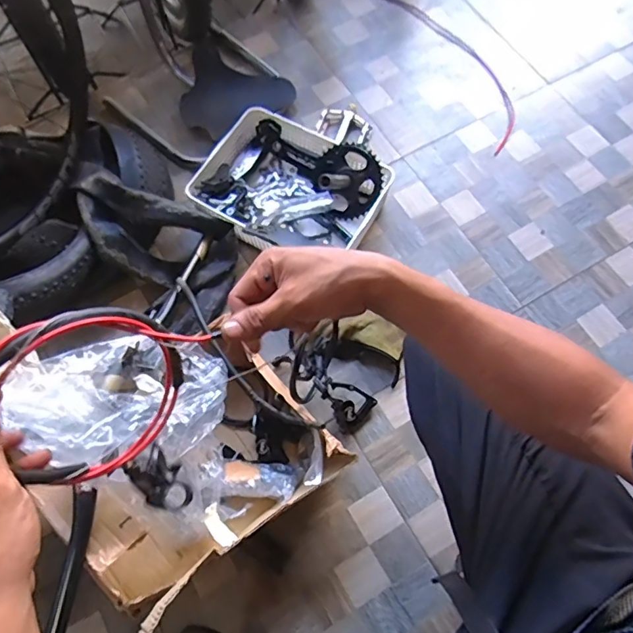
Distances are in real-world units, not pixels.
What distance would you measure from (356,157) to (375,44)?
419 millimetres

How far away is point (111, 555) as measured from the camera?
1.964ft

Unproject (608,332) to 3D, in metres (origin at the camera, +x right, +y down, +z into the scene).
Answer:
(0.531, 0.030, 0.917)

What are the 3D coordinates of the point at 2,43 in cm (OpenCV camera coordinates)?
(-79.2, -68.7, 129.5)

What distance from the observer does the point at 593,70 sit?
3.835ft

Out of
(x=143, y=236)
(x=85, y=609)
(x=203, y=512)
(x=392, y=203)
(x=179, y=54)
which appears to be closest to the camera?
(x=203, y=512)

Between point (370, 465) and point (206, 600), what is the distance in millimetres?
325

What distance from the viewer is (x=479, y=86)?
1169 mm

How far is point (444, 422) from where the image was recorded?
59.2 cm

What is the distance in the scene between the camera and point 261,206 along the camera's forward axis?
0.980 meters

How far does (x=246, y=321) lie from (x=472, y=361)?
0.193m

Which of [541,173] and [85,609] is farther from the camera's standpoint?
[541,173]

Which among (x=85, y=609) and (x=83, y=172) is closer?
(x=85, y=609)

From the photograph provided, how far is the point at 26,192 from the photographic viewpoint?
35.74 inches

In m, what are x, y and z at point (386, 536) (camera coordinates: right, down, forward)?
(0.111, 0.348, 0.777)

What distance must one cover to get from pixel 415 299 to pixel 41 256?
0.691 metres

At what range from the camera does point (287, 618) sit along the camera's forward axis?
0.728m

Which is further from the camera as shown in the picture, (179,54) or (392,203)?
(179,54)

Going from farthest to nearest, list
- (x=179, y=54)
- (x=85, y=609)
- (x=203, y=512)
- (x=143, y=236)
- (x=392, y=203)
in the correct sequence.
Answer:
(x=179, y=54) → (x=392, y=203) → (x=143, y=236) → (x=85, y=609) → (x=203, y=512)

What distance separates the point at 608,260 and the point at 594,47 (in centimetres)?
55.3

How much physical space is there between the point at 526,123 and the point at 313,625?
1058mm

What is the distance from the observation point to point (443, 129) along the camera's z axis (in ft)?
3.639

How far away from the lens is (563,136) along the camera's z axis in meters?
1.097
